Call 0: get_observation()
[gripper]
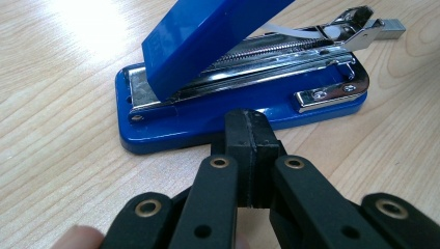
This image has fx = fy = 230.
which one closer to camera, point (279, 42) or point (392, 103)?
point (279, 42)
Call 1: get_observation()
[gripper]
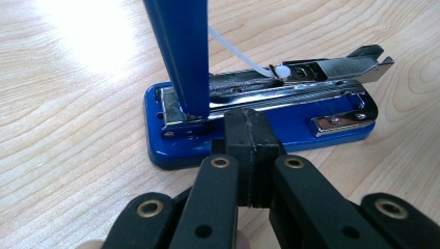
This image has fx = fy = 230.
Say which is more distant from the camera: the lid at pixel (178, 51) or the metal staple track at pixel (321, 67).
metal staple track
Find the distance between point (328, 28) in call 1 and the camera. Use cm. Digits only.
20.4
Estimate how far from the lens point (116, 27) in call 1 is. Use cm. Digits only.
16.7
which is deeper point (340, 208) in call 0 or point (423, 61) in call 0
point (423, 61) in call 0
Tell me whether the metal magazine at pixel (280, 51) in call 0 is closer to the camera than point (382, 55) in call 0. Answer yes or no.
yes
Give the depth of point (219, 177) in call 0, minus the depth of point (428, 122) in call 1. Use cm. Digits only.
-10.4
